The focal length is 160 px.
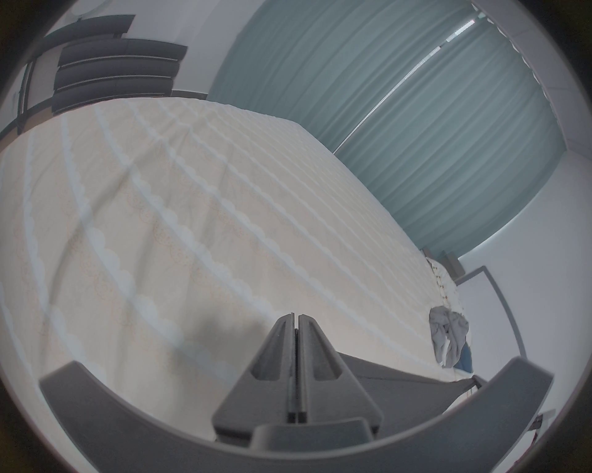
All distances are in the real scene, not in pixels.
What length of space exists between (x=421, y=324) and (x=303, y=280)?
479 mm

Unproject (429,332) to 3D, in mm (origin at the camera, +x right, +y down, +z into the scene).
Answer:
(466, 331, 397)

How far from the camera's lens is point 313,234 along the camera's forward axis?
29.5cm

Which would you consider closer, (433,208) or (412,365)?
(412,365)

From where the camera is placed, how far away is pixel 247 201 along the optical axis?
240 millimetres

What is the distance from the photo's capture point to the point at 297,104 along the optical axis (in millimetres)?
1204

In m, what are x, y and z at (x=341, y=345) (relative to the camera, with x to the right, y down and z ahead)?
(0.066, 0.152, 0.191)

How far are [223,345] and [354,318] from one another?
0.663ft

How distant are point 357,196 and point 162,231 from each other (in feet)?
2.34

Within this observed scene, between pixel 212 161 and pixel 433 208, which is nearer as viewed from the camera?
pixel 212 161

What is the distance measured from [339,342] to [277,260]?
0.14m

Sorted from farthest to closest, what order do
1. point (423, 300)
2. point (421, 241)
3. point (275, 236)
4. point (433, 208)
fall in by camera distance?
point (421, 241) > point (433, 208) > point (423, 300) > point (275, 236)

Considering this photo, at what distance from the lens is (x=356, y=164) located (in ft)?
4.19

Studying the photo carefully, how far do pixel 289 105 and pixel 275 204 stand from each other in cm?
150.8

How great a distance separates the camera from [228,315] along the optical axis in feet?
0.46

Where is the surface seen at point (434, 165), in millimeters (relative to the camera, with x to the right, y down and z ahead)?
(1182, -601, 1013)

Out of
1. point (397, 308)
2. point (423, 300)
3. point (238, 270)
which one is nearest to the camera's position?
point (238, 270)

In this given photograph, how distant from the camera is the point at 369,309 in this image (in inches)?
10.75

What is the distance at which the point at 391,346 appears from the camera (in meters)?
0.25

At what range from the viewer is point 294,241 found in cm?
25.5

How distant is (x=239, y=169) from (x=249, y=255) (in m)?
0.17

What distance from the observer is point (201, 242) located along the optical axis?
161mm

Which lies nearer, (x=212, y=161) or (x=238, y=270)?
(x=238, y=270)
